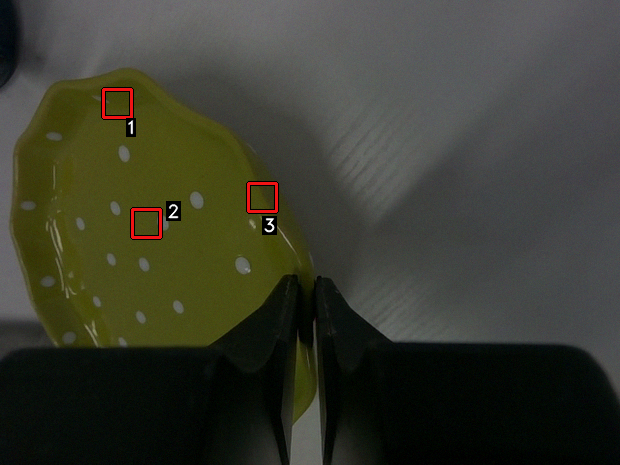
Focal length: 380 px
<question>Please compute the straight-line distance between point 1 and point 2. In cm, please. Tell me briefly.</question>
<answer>I get 5.8 cm.</answer>
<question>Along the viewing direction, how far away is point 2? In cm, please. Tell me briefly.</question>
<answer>Roughly 19.0 cm from the viewpoint.</answer>
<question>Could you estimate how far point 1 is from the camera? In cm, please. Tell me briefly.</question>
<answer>Estimated at 17.6 cm.</answer>
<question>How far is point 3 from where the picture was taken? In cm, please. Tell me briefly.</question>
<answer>Somewhere near 14.0 cm.</answer>
